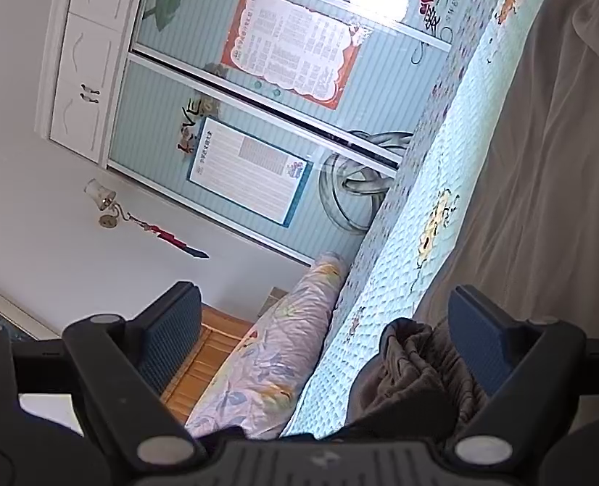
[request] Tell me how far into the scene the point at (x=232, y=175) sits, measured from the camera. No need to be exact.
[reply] 294cm
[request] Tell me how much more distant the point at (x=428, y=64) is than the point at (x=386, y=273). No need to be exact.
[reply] 157cm
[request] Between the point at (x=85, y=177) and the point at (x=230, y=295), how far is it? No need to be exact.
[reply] 112cm
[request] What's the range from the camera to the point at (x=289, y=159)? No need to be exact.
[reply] 280cm
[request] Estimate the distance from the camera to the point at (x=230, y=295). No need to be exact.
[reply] 269cm
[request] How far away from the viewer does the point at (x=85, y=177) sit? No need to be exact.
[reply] 296cm
